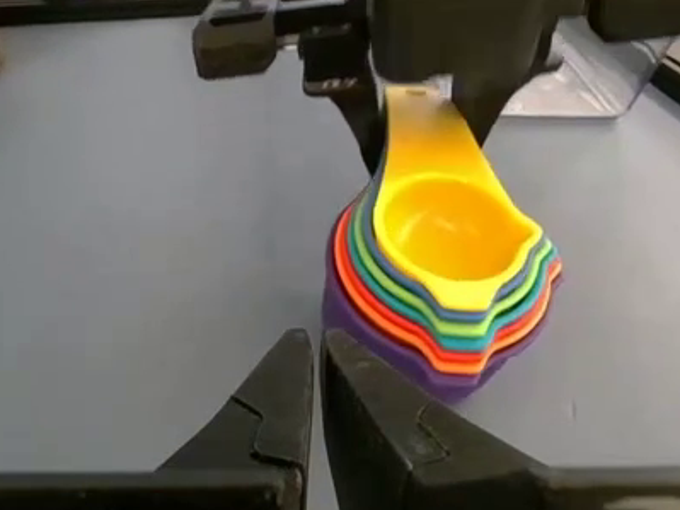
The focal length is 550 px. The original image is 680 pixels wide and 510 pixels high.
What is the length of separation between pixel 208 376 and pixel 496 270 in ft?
0.415

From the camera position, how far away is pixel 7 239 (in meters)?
0.305

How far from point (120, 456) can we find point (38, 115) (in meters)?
0.323

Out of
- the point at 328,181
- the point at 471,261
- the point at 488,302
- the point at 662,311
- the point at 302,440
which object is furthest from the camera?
the point at 328,181

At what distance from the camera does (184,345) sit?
253mm

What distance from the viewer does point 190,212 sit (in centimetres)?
33.4

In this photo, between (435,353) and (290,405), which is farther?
(435,353)

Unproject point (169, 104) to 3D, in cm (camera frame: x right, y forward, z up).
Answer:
(-13.8, 44.1, 12.1)

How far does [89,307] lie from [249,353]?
88mm

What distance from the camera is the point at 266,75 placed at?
1.596 ft

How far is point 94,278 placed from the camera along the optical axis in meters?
0.284

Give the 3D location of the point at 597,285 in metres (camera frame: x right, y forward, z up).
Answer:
(0.129, 0.298, -0.016)

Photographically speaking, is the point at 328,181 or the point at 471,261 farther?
the point at 328,181

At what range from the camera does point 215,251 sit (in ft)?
1.008

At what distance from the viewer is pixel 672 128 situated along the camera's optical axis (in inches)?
16.72

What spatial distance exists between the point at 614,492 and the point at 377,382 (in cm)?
4.6

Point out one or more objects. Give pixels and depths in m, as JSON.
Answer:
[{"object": "measuring cups", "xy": [447, 285], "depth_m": 0.187}]

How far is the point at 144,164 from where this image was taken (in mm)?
373
